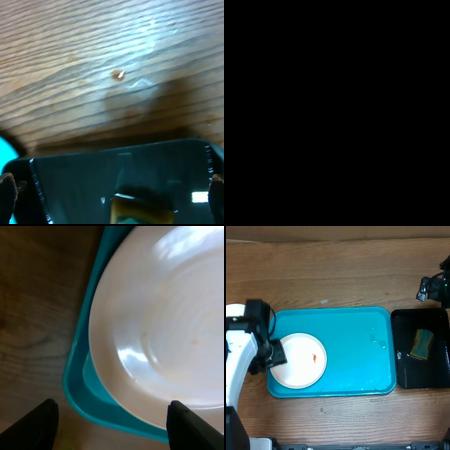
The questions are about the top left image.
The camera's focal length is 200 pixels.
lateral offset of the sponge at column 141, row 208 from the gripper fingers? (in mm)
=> Right by 27mm
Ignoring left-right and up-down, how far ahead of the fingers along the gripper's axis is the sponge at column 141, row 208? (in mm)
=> 59mm
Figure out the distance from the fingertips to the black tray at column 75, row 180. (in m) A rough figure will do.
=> 0.12m
